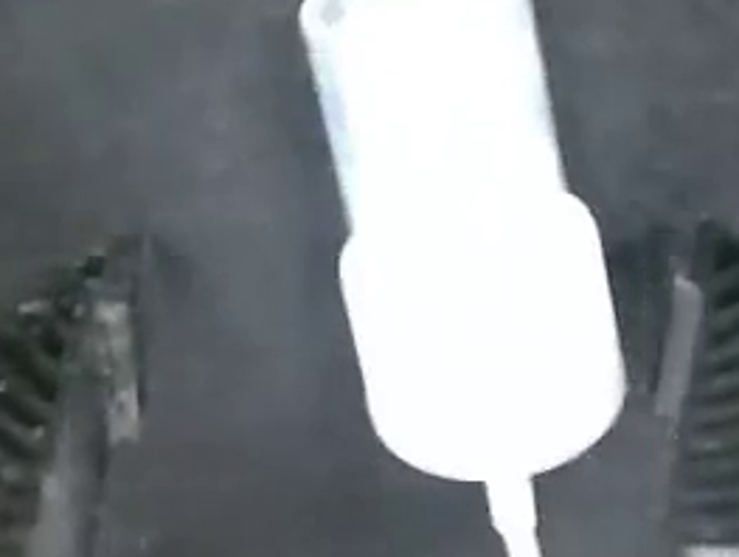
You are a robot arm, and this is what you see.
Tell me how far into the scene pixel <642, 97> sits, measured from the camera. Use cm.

12.3

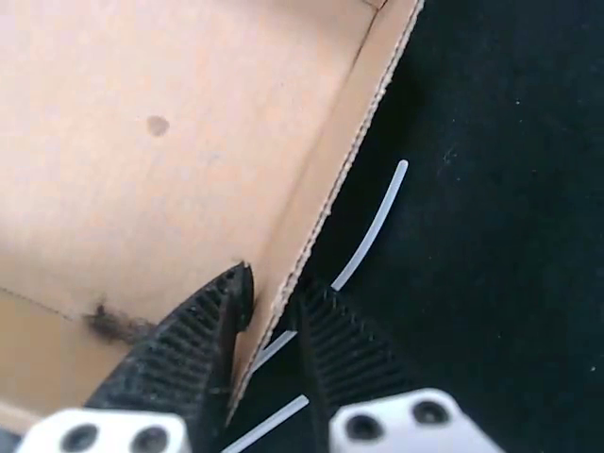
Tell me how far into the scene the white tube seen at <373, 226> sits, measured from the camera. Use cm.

15.6

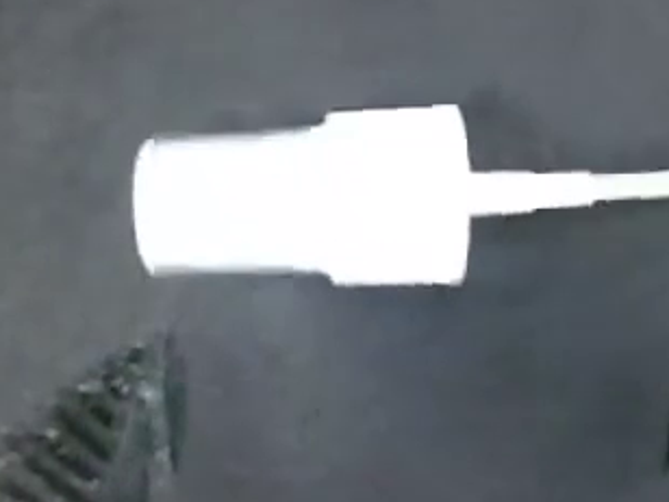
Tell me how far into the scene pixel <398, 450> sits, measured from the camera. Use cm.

16.5

